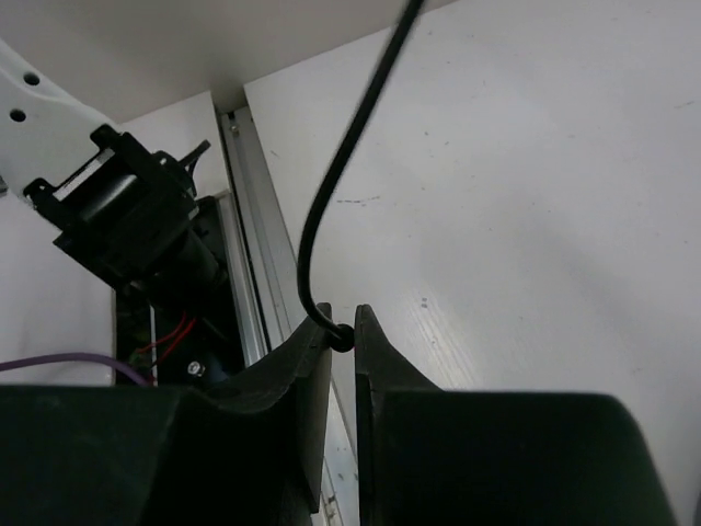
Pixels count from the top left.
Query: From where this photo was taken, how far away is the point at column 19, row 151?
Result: 22.5 centimetres
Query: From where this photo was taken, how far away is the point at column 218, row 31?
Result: 48.8 centimetres
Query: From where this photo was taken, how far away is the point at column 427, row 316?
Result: 31.9 centimetres
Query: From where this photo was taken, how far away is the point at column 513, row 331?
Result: 29.9 centimetres
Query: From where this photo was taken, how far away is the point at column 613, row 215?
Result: 33.3 centimetres
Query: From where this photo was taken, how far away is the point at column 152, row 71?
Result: 49.9 centimetres
